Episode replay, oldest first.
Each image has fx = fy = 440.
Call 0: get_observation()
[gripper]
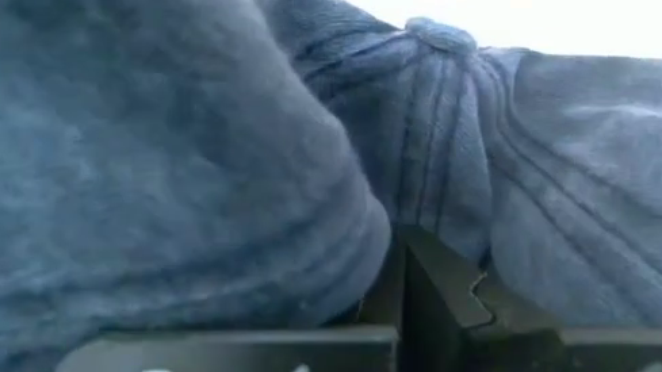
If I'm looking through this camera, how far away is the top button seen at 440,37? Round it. 5 inches
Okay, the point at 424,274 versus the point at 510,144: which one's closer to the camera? the point at 424,274
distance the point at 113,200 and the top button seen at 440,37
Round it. 4 inches
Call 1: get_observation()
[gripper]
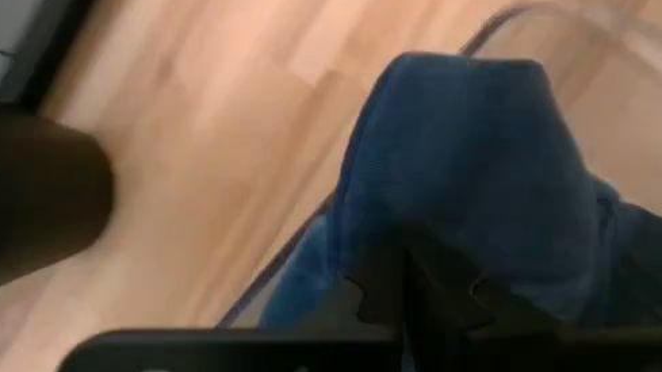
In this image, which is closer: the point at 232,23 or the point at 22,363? the point at 232,23
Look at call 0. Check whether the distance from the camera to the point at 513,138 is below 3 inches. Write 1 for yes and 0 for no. 0
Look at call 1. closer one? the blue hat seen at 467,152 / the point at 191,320 the blue hat seen at 467,152
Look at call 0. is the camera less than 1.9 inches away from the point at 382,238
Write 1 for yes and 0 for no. 0
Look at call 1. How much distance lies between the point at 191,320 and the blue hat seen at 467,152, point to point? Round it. 8 inches
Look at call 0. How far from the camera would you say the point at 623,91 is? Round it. 5 inches
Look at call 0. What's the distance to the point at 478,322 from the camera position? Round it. 2 inches
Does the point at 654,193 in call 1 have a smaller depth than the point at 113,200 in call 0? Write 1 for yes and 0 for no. 0
